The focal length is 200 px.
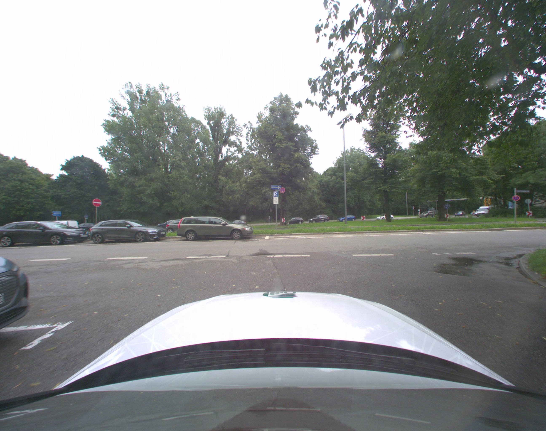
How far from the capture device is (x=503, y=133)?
123 inches

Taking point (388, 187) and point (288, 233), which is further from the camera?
point (388, 187)

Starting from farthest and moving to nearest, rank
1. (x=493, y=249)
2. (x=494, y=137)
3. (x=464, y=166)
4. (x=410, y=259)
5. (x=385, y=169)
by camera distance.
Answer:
(x=385, y=169), (x=464, y=166), (x=493, y=249), (x=410, y=259), (x=494, y=137)

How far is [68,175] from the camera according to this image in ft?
130

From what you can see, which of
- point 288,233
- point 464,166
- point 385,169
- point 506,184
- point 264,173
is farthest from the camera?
point 506,184

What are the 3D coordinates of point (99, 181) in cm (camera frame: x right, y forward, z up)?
(-3705, 4272, 678)

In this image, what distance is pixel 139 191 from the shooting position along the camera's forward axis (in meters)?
42.1

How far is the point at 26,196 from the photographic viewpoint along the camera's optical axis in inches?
1570

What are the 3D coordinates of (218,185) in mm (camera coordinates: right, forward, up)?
(-14826, 51748, 7163)

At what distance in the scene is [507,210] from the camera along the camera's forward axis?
34765 millimetres

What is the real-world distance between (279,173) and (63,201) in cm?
4322

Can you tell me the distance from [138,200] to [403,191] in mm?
49195

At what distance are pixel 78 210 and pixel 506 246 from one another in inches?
2304

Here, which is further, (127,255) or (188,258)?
(127,255)

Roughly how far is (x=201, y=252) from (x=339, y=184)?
48.5 metres

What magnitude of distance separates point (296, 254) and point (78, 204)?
50647mm

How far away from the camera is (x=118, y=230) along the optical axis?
1242cm

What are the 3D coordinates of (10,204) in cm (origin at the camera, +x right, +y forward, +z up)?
(-4991, 3827, 183)

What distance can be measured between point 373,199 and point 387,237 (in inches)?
1888

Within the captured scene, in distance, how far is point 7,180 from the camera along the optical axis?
3935 centimetres

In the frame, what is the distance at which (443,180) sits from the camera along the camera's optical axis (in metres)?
26.7

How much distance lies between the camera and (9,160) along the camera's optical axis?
46982 mm

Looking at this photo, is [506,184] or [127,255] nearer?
[127,255]
